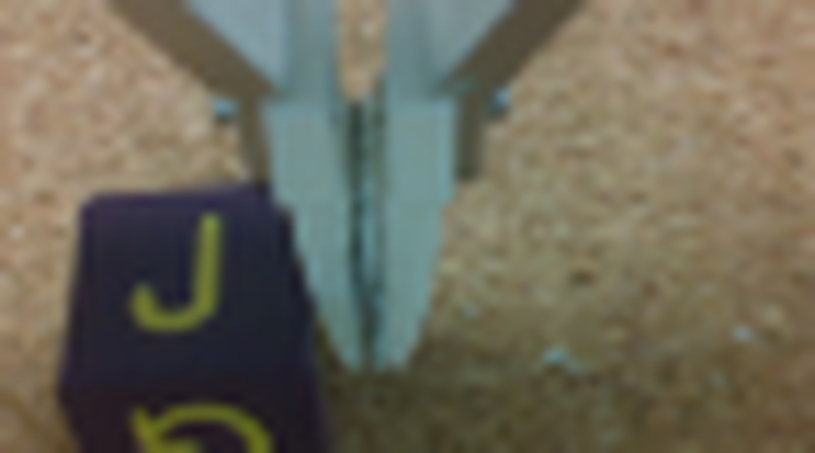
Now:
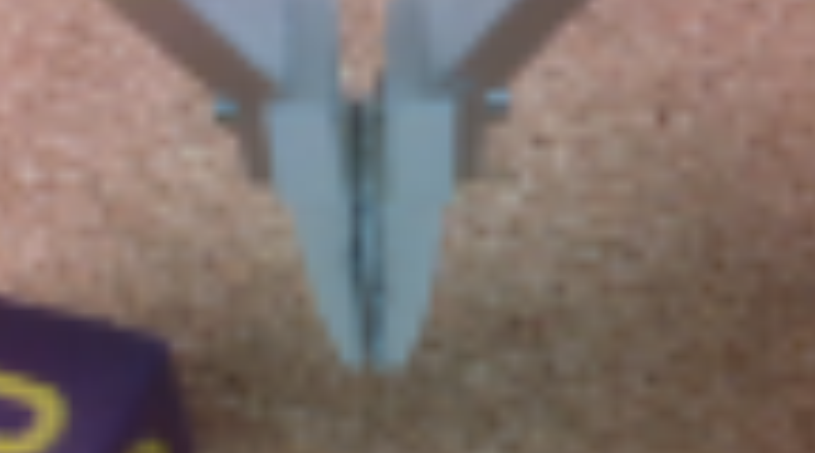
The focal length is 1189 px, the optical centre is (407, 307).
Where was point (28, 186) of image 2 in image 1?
out of view
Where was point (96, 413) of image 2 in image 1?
out of view
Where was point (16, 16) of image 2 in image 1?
out of view
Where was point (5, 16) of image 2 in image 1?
out of view
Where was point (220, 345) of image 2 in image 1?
out of view
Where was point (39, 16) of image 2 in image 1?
out of view
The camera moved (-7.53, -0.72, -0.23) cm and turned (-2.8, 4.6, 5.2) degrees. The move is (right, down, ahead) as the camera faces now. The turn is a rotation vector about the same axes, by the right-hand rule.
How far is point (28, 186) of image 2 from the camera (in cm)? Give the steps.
Same point in image 1: out of view, so can't triangulate
Depth by eye ≈ 22.6 cm
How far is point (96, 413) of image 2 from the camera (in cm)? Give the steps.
Same point in image 1: out of view, so can't triangulate
Depth by eye ≈ 15.6 cm
